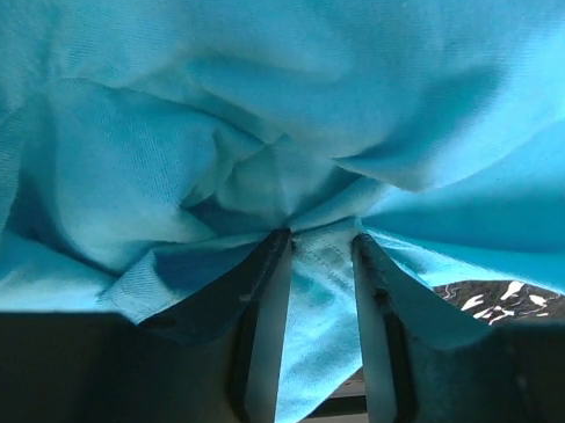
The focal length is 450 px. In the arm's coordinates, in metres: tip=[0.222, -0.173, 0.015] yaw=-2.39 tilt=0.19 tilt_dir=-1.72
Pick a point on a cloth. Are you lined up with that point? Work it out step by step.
Cloth: at (455, 80)
Spot straight below the gripper: (320, 241)
Gap right in the image ≈ 0.025 m
Gap up in the image ≈ 0.069 m
Image right, in the arm's axes = (cos(yaw), sin(yaw)) = (cos(-2.39), sin(-2.39)) = (-0.731, -0.683)
Image up, in the arm's axes = (-sin(yaw), cos(yaw)) = (0.683, -0.731)
Move = gap right * image right + gap up * image up = 0.025 * (-0.731, -0.683) + 0.069 * (0.683, -0.731) = (0.029, -0.068) m
Goal = tip + move = (0.222, -0.173) + (0.029, -0.068) = (0.251, -0.241) m
Length of the move = sqrt(0.029^2 + (-0.068)^2) = 0.074 m
Lined up (within 0.02 m)? 0.074 >= 0.02, so no
